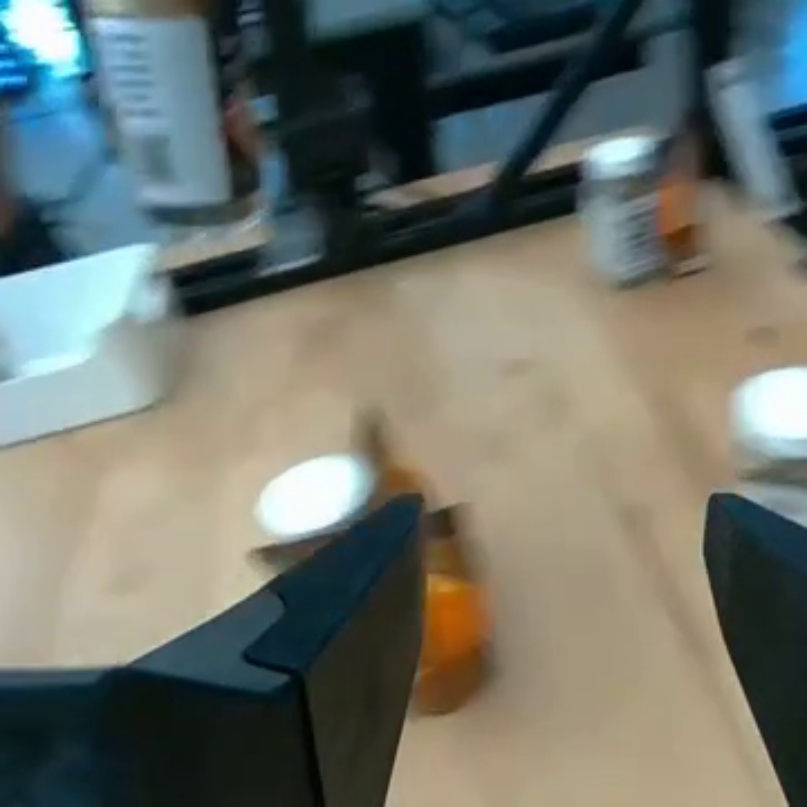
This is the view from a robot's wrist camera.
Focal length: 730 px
The lateral correction needed for the round white lid at (x=799, y=406) is to the right.
Judging by eye, the round white lid at (x=799, y=406) is 0.295 metres from the camera.
